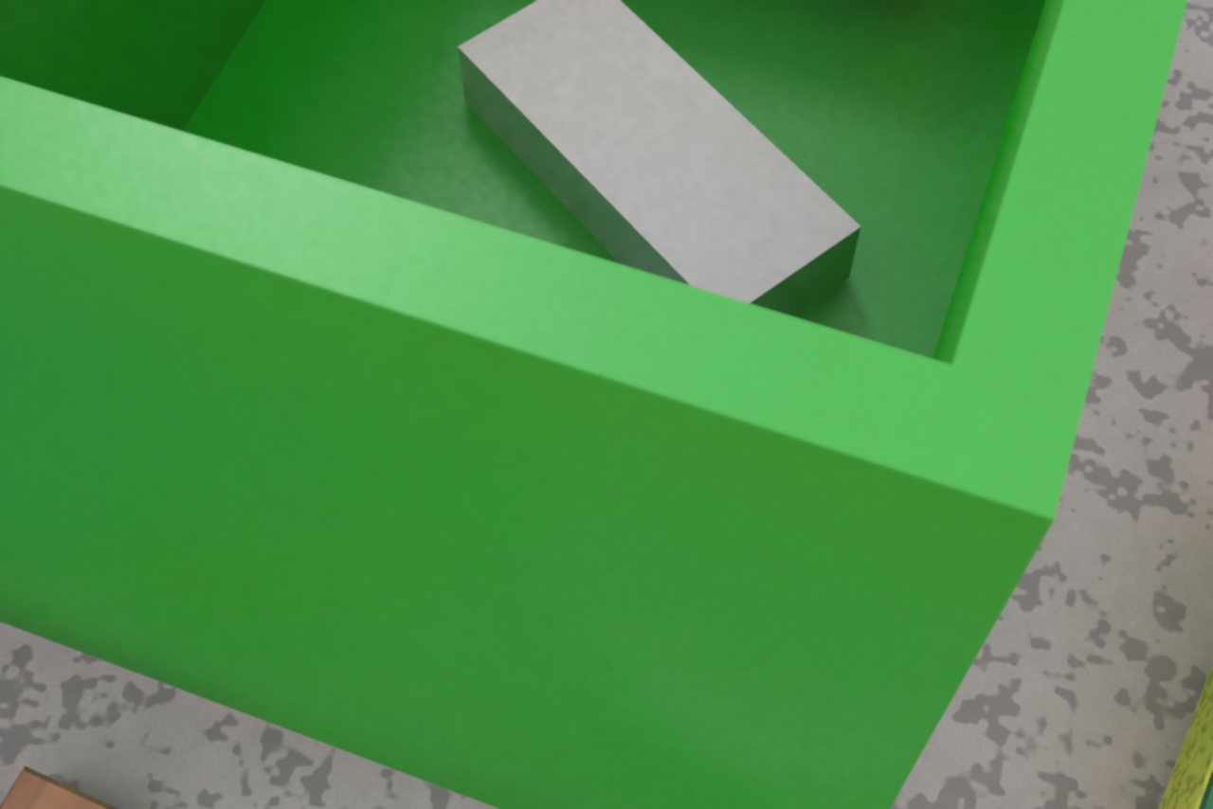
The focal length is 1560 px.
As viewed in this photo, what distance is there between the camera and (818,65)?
0.368 m

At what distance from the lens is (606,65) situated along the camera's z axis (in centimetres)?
34.4

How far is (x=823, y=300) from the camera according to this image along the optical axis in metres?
0.336

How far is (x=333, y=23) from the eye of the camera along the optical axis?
0.376 m

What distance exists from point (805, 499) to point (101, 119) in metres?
0.075

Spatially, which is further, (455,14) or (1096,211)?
(455,14)

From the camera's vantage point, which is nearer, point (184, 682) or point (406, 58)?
point (184, 682)

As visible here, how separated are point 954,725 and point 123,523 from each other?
0.518 ft

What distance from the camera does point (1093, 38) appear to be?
0.152m

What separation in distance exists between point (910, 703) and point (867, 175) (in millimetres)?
201

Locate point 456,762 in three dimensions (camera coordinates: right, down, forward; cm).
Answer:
(-2.6, 6.1, 26.8)

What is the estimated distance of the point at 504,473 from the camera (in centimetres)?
15.8

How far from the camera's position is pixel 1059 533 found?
312 millimetres

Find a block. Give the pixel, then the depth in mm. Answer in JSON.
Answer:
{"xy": [655, 155], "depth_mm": 332}

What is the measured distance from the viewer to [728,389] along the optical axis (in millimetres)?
133

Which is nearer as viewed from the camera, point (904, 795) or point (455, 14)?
point (904, 795)

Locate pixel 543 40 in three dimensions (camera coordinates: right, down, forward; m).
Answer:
(-0.014, -0.081, 0.348)

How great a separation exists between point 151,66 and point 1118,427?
0.219 meters
